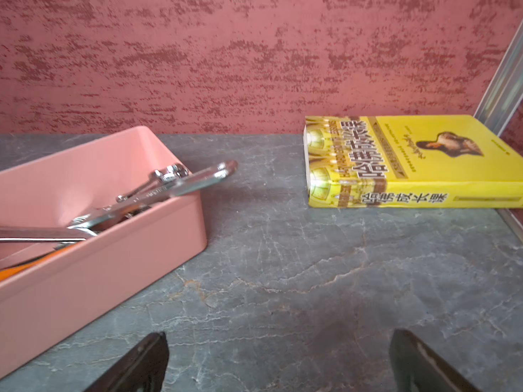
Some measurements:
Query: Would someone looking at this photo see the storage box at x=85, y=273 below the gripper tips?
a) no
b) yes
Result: a
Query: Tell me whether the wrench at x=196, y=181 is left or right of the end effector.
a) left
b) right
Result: a
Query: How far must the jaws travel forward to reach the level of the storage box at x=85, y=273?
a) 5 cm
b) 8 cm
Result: b
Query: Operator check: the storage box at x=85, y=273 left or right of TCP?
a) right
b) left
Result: b
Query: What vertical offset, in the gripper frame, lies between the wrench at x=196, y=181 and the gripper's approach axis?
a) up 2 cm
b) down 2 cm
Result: a
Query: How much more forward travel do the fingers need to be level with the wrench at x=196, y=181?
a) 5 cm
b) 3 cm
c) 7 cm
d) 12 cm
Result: d
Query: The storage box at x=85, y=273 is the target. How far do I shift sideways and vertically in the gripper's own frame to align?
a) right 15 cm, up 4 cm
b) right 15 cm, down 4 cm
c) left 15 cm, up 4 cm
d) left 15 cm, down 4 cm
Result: d
